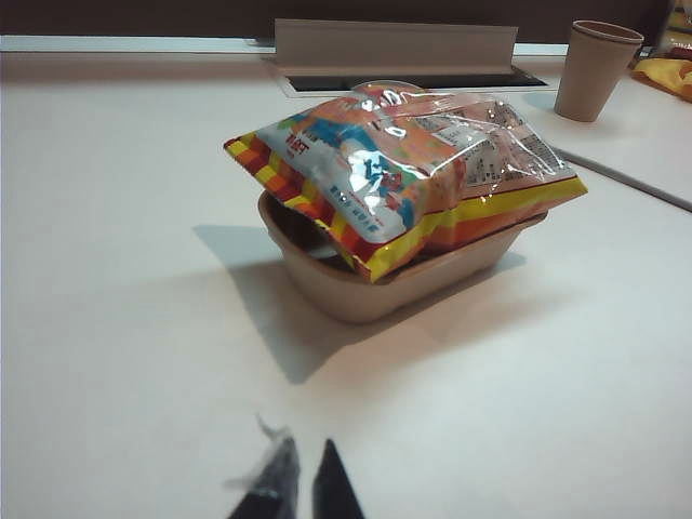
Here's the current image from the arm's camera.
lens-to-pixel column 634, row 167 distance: 51.0 centimetres
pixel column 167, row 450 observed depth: 21.5 centimetres
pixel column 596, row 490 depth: 22.2 centimetres
